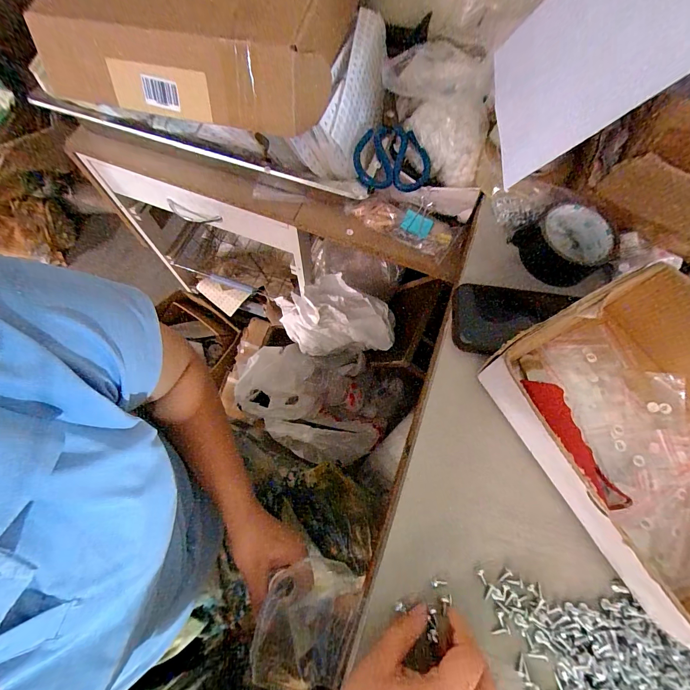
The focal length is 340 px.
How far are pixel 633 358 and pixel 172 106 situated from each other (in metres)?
0.60

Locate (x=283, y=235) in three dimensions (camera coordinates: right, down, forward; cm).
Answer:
(-10.5, -18.8, 58.3)

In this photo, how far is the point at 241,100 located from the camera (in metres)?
0.48

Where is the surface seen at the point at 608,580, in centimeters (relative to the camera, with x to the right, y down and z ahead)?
(23.5, 21.0, 30.4)

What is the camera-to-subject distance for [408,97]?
510 millimetres

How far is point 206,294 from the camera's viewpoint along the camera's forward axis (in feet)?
3.29

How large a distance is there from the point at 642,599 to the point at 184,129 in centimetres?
75.5

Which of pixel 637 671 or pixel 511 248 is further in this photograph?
pixel 511 248

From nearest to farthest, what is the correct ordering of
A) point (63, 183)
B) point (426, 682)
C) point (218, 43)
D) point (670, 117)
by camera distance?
point (426, 682) → point (670, 117) → point (218, 43) → point (63, 183)

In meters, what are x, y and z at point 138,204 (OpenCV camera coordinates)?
(-0.444, -0.302, 0.732)

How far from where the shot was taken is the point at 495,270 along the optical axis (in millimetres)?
442

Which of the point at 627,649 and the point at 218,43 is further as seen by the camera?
the point at 218,43

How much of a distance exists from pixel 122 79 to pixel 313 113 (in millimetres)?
260

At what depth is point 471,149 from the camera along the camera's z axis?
462 mm

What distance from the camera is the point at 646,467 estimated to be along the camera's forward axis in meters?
0.31

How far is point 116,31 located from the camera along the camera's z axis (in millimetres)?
393

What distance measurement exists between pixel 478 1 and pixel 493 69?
0.12 meters

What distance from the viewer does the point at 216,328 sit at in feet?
3.56

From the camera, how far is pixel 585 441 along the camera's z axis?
31.6 cm

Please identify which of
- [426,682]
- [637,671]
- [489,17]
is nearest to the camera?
[426,682]

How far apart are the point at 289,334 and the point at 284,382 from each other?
0.12m

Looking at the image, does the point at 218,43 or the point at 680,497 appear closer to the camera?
the point at 680,497

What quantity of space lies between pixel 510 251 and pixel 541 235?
1.46 inches
